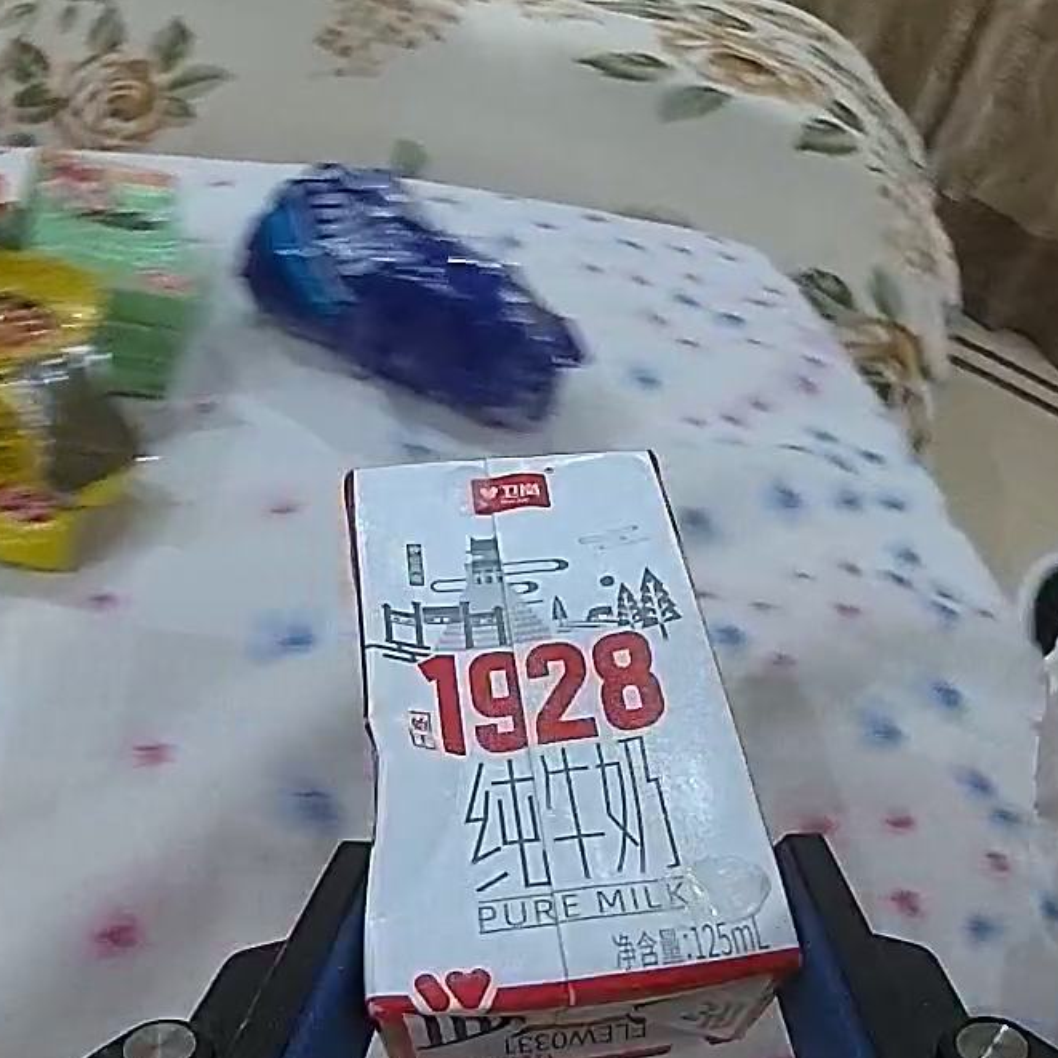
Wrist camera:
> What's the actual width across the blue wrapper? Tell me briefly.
My estimate is 1.7 in.
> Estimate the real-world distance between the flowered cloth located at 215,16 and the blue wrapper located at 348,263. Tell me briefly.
Best guess: 33.2 in.
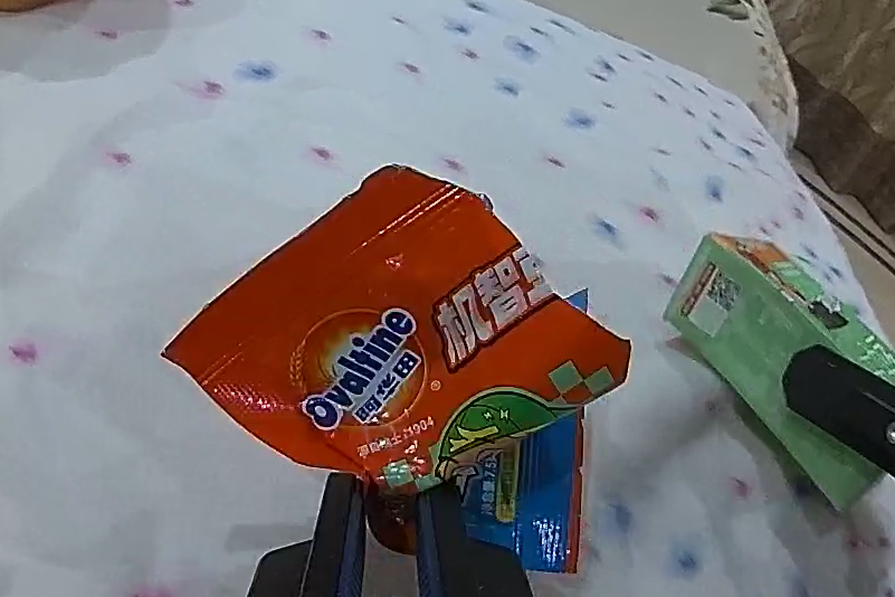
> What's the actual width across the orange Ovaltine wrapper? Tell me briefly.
My estimate is 2.0 in.
